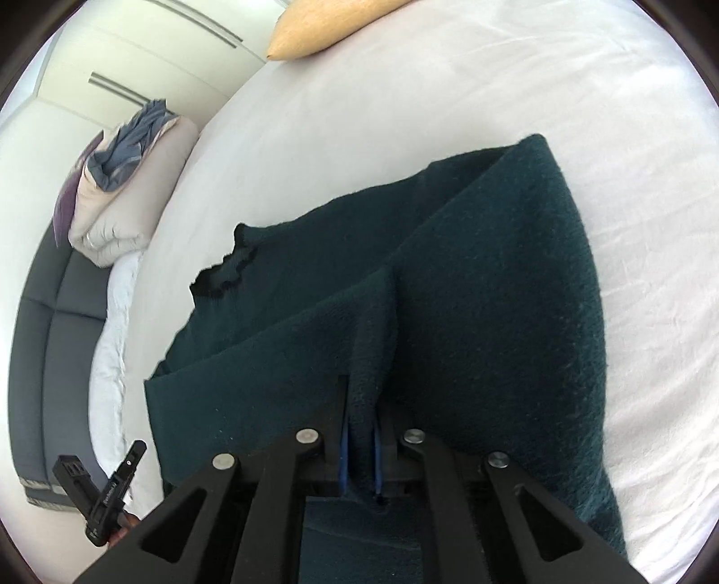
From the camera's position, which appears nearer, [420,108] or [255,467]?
[255,467]

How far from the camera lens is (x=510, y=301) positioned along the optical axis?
0.097 m

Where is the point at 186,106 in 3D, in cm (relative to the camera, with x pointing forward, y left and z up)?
(149.6, 146.4, 170.5)

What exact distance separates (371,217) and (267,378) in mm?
122

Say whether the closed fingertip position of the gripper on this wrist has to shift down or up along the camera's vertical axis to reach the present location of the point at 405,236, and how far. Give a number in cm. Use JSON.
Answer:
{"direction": "up", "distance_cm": 7.5}

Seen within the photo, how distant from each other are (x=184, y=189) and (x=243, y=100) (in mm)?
351

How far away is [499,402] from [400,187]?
128mm

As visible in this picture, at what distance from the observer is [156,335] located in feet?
1.468

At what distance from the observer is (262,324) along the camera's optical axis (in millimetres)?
204

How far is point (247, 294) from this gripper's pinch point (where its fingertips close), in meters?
0.147

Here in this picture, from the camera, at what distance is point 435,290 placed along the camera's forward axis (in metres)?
0.120

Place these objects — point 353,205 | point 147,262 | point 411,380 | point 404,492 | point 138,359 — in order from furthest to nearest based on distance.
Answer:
point 147,262 → point 138,359 → point 353,205 → point 411,380 → point 404,492

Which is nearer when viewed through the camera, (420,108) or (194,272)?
(420,108)

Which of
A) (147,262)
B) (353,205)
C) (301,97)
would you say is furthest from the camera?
(147,262)

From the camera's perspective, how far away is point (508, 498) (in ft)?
0.162

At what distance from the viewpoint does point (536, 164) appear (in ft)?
0.290

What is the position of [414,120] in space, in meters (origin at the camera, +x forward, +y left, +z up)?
(0.175, -0.044, 0.147)

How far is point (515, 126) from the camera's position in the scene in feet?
0.409

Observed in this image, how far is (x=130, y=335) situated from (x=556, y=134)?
3.591 feet

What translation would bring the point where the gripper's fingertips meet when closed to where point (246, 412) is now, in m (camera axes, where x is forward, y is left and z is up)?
(0.047, 0.082, -0.039)

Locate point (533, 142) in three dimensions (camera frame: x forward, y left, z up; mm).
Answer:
(89, -79, 75)

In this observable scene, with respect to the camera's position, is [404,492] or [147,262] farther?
[147,262]

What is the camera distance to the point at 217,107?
171.0 centimetres

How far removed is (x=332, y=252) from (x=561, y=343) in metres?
0.142

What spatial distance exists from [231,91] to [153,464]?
8.862 ft

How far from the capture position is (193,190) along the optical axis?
567 mm

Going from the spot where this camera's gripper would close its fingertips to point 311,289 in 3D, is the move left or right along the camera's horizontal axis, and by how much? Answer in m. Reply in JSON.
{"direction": "left", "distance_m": 0.033}
